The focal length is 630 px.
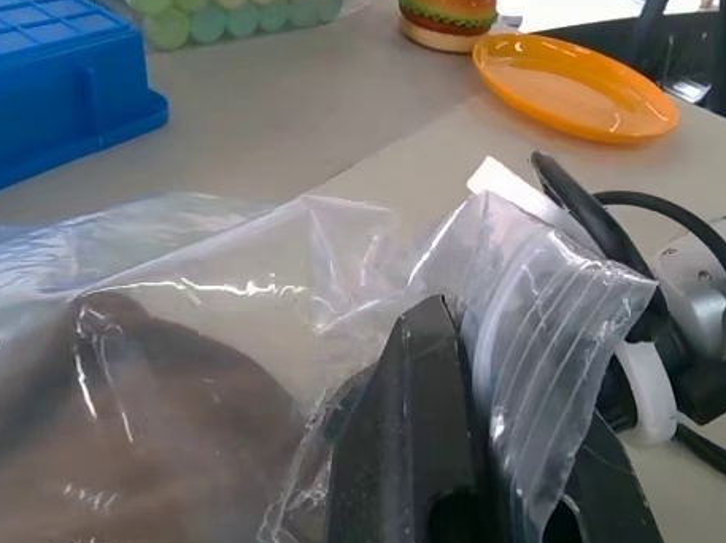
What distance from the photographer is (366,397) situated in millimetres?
71

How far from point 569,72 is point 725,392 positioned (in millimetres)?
458

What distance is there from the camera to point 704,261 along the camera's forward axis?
21.7cm

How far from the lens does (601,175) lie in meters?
0.462

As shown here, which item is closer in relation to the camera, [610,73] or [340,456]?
[340,456]

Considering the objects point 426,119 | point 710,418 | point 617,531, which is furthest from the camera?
point 426,119

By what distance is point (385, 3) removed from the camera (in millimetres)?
661

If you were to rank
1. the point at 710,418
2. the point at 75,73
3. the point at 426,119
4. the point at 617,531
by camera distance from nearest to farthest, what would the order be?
the point at 617,531 → the point at 710,418 → the point at 75,73 → the point at 426,119

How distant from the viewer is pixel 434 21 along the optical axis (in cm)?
57.7

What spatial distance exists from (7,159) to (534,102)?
39.1 centimetres

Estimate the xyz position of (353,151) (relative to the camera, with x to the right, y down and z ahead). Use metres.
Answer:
(-0.006, -0.081, 0.425)

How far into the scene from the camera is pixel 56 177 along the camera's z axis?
0.352 meters

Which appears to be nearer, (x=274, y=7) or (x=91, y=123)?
(x=91, y=123)

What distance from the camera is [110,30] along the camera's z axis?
1.142 feet

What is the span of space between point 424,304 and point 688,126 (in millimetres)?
568

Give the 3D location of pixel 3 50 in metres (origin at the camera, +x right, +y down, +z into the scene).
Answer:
(-0.174, -0.108, 0.315)

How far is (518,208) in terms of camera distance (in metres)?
0.095

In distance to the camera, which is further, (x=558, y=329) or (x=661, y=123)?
(x=661, y=123)

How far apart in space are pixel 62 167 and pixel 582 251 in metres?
0.350

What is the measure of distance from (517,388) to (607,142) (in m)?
0.479

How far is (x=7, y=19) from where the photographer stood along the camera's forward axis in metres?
0.340

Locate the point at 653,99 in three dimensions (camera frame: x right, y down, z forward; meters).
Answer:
(0.260, -0.155, 0.548)

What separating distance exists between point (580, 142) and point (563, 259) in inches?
18.16
